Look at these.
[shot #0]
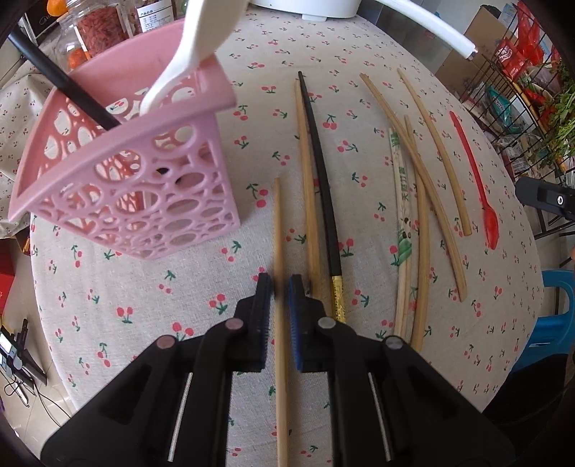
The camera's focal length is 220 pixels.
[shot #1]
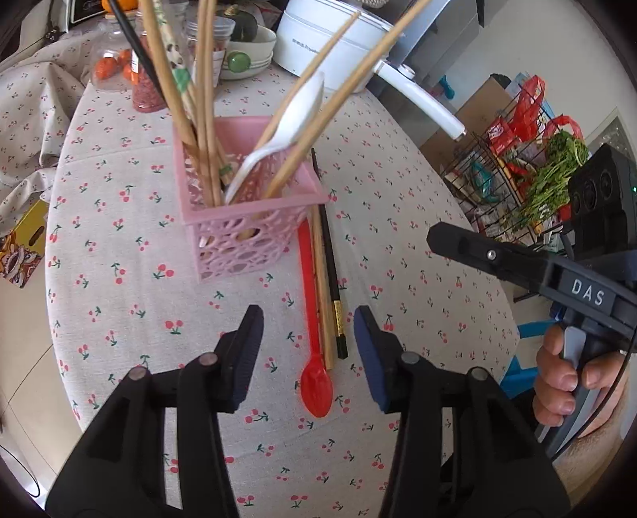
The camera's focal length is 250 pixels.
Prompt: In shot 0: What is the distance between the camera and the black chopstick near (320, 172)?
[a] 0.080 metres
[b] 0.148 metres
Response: b

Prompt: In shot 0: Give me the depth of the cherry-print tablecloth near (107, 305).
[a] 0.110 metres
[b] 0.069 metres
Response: a

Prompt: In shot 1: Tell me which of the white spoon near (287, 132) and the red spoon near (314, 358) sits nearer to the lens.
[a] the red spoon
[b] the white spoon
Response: b

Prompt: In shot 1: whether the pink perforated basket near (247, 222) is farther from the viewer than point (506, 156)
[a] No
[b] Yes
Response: a

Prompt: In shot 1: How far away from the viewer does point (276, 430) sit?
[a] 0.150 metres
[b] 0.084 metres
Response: a

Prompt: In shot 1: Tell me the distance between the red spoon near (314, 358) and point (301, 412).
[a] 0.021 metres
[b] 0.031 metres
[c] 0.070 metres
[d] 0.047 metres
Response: d

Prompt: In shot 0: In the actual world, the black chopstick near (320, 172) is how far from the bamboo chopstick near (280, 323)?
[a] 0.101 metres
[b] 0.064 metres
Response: a

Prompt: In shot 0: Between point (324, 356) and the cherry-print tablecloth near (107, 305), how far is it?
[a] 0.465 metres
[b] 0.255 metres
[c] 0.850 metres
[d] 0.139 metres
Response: d

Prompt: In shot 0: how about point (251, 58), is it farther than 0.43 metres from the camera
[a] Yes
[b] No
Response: b

